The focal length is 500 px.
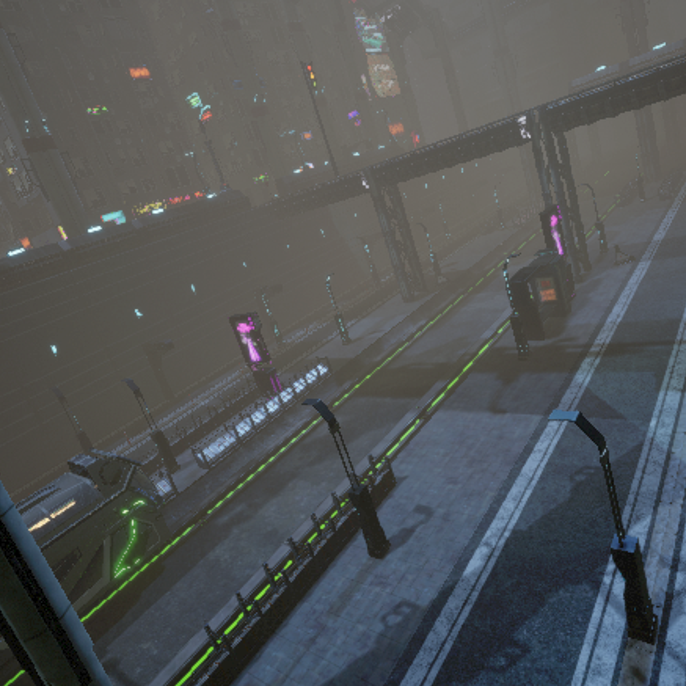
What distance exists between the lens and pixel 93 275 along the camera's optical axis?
3656 cm

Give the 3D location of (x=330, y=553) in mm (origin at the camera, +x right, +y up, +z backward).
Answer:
(-443, -7042, -17288)

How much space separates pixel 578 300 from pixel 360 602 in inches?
962

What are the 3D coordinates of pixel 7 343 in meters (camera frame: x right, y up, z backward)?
(-21.78, 0.07, -32.18)

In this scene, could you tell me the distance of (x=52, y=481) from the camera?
32.0 m

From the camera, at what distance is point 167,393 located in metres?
40.2

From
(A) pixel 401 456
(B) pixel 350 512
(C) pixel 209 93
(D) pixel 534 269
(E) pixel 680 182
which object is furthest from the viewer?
(C) pixel 209 93

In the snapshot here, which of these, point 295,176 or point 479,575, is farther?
point 295,176

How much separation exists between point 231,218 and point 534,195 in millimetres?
43196

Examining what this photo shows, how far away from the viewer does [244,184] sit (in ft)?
207

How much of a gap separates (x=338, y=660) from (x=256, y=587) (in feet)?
16.3

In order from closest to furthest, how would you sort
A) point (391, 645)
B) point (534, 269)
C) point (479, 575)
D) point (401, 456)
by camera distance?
point (391, 645) → point (479, 575) → point (401, 456) → point (534, 269)

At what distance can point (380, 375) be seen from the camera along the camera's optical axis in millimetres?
33815

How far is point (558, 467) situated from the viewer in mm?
18102

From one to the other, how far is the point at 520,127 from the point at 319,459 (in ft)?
81.7

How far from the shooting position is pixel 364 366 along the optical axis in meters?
34.3

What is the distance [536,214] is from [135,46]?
163 ft

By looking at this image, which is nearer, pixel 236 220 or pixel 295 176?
pixel 236 220

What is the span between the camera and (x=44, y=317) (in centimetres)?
3387

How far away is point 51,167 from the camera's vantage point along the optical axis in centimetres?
3890

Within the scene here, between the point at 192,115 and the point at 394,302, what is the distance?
37403 mm

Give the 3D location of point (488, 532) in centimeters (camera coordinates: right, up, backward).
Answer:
(460, -595, -1626)
